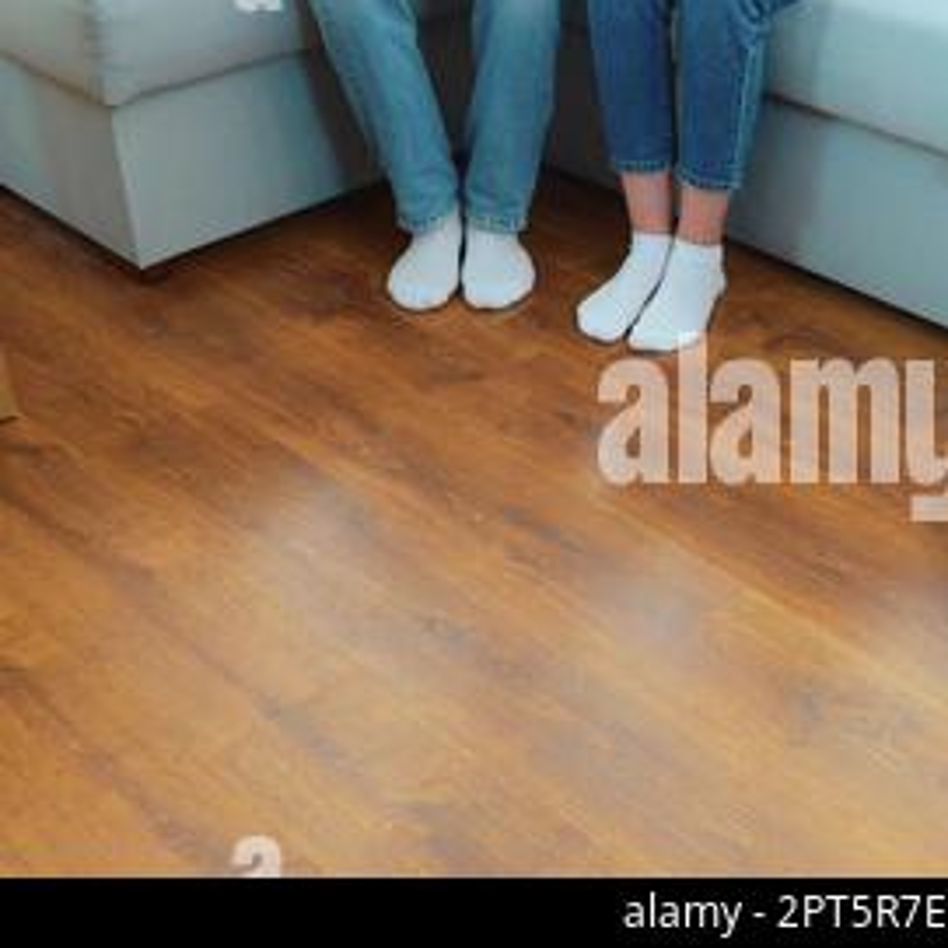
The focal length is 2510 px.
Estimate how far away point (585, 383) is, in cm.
315.4
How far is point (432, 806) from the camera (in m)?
2.561
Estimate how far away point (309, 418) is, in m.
3.067
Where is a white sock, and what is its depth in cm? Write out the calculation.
Pixel: (683, 299)
Edge pixels: (655, 351), (715, 246)
Span in pixels = sqrt((715 - 655)^2 + (351 - 246)^2) = 121 px
True span ≈ 15.6 cm
Distance from the camera = focal length * true span / span in pixels = 2510 * 15.6 / 121 = 323.6 cm
